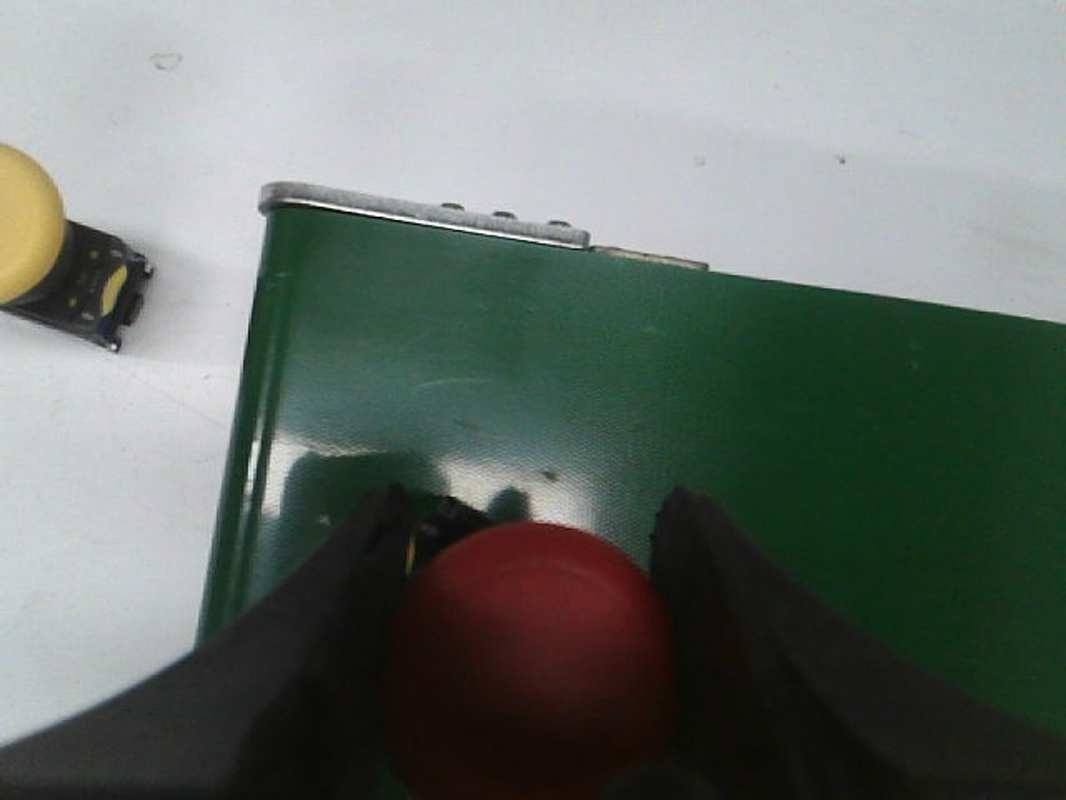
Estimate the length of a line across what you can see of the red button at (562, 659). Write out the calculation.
Physical size ~ 3.8 cm
Edge pixels: (385, 659), (673, 659)
Apparent size = 673 - 385 = 288 px
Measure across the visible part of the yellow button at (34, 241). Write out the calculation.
Physical size ~ 2.9 cm
Edge pixels: (34, 159), (34, 289)
Apparent size = 289 - 159 = 130 px
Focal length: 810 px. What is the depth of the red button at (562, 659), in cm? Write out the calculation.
Depth = focal length * physical size / apparent size = 810 * 3.8 / 288 = 10.7 cm
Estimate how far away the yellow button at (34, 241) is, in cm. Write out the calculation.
Depth = focal length * physical size / apparent size = 810 * 2.9 / 130 = 18.1 cm
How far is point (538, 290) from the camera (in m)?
0.202
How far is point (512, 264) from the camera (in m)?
0.202
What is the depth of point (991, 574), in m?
0.212
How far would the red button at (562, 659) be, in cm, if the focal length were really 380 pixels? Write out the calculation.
Depth = focal length * physical size / apparent size = 380 * 3.8 / 288 = 5.0 cm
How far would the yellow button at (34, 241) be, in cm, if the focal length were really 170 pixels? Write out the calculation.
Depth = focal length * physical size / apparent size = 170 * 2.9 / 130 = 3.8 cm
